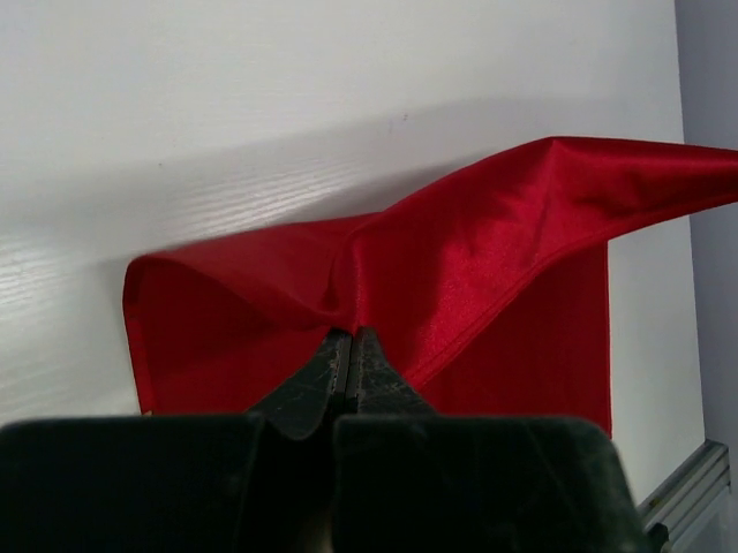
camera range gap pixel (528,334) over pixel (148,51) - 17.5 cm.
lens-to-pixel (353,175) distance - 32.5 cm.
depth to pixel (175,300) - 26.1 cm.
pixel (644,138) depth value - 53.6 cm.
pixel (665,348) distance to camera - 59.1 cm.
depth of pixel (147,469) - 3.1 cm.
